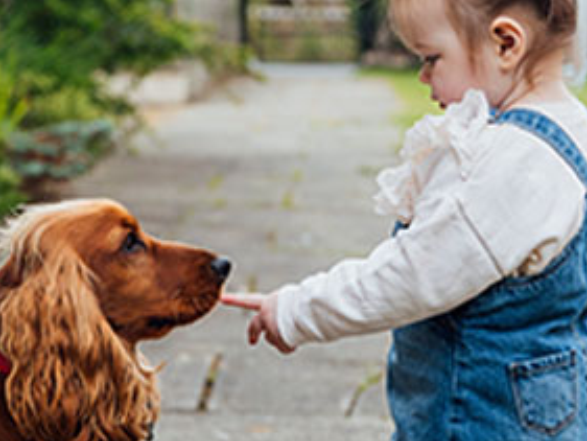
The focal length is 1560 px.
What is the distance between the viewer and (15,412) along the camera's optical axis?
7.88ft

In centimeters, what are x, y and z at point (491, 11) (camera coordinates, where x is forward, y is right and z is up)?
(253, 31, 33)

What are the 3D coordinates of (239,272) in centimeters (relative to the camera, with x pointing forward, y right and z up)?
(677, -24, -23)

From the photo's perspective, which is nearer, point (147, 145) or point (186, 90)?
point (147, 145)

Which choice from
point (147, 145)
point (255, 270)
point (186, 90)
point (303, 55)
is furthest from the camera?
point (303, 55)

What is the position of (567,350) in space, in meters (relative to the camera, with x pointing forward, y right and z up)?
(2.55, 0.44, -0.21)

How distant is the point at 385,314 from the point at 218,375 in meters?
2.77

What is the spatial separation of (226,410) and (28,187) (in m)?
3.65

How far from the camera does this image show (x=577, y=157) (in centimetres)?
251

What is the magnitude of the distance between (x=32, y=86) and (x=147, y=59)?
135 cm

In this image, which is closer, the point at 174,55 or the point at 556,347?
the point at 556,347

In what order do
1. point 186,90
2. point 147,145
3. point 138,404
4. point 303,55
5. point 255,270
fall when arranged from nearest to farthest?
point 138,404
point 255,270
point 147,145
point 186,90
point 303,55

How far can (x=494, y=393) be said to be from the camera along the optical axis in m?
2.51

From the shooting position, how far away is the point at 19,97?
912 cm

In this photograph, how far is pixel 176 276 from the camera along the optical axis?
2.53 m

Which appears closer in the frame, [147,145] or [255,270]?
[255,270]

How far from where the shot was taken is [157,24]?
33.8 ft

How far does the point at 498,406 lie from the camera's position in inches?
98.7

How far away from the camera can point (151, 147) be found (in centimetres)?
1167

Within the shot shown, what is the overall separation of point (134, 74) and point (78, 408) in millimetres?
8501

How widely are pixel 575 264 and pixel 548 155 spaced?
0.65 feet

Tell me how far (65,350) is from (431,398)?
61 centimetres

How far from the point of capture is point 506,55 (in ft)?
8.33
